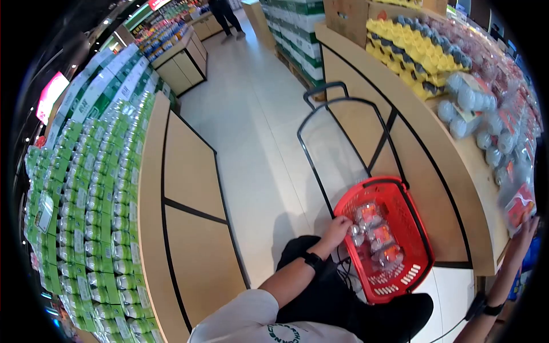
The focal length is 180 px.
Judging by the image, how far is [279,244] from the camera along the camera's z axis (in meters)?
0.923

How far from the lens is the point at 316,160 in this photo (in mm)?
1123

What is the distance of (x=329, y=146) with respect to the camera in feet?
3.677

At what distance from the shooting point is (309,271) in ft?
1.393

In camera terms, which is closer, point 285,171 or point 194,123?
point 285,171

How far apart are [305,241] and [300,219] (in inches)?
14.50

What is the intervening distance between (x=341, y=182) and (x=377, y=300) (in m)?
0.683

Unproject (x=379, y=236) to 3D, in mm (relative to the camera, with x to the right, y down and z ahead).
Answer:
(437, 259, 655)

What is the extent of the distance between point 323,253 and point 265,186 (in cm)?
66.0

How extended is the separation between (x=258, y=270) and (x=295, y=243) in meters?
0.452

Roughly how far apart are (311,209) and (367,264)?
0.436m

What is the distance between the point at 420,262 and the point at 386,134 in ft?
1.751

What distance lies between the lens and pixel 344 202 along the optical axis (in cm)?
61.7

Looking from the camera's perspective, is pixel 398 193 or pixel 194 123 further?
pixel 194 123

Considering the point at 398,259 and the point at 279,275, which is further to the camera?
the point at 398,259

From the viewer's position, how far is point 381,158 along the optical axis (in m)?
0.692

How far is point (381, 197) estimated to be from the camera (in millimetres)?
719

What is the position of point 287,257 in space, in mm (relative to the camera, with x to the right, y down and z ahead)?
(26, 285, 580)

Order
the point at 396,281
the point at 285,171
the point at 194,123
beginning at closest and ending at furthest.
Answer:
the point at 396,281, the point at 285,171, the point at 194,123

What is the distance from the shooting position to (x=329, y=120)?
1143mm

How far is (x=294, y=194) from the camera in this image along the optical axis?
39.60 inches

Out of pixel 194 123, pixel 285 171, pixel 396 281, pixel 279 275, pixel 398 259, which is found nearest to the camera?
pixel 279 275

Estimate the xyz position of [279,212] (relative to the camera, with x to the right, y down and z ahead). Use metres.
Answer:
(-0.008, 0.199, 0.985)
